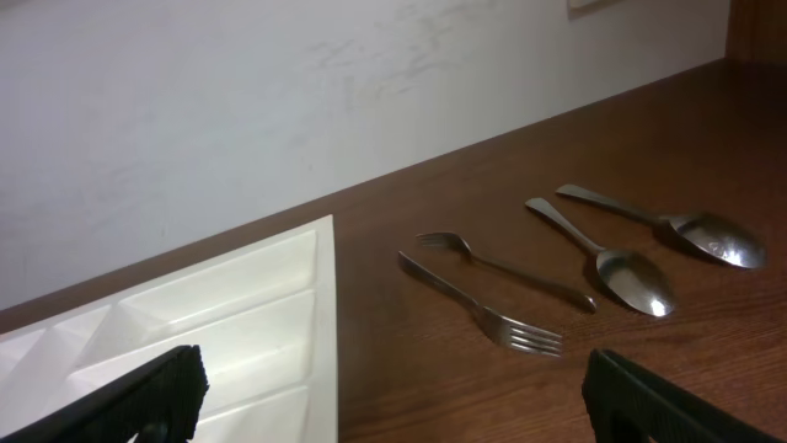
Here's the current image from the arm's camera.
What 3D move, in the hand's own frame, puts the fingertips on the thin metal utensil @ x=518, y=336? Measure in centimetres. 9 cm right, 13 cm down, 16 cm forward
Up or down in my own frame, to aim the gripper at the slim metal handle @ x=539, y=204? down
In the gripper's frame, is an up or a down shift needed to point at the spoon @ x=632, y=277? down
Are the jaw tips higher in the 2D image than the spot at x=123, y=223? no
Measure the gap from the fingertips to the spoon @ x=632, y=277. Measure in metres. 0.26 m
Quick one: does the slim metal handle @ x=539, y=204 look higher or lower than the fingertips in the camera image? higher
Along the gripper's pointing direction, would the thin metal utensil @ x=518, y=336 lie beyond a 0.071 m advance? yes
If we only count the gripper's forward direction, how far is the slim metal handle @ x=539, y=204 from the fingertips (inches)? 13 in
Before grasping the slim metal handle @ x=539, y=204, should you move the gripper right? yes
